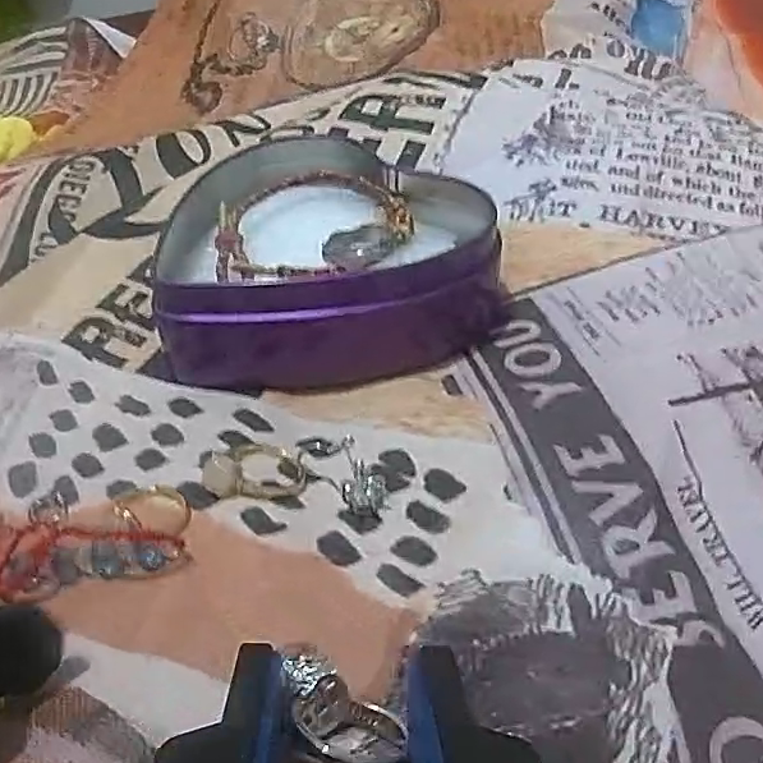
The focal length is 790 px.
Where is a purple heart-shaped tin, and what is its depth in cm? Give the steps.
Position in the image: (325, 330)
Edge pixels: (150, 276), (501, 247)
Size in the image = sqrt((501 - 150)^2 + (276 - 247)^2) = 352 px
True size: about 9.9 cm
Depth = focal length * true size / size in the image = 790 * 9.9 / 352 = 22.2 cm
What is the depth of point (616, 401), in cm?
19.2
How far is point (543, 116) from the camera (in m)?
0.302
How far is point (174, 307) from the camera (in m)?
0.204
